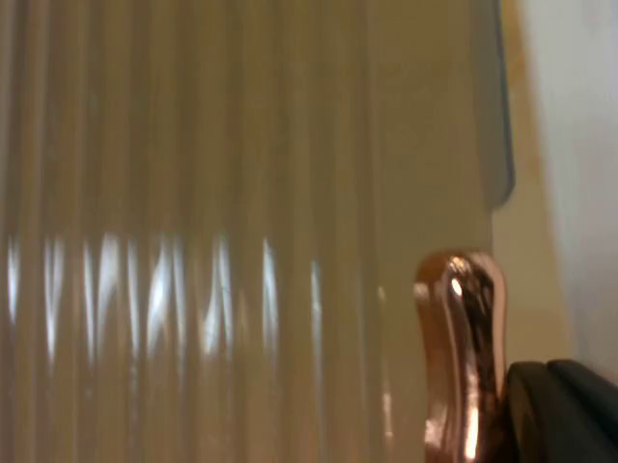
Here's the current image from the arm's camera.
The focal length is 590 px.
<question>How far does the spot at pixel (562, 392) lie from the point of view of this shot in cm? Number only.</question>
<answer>10.5</answer>
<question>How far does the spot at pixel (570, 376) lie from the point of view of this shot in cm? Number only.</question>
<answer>11.2</answer>
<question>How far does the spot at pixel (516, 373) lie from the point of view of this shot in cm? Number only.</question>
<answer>11.2</answer>
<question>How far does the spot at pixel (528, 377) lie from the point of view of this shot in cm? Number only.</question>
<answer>11.1</answer>
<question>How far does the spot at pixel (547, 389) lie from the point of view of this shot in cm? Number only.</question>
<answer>10.5</answer>
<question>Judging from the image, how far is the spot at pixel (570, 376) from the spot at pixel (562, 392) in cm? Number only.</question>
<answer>0.8</answer>
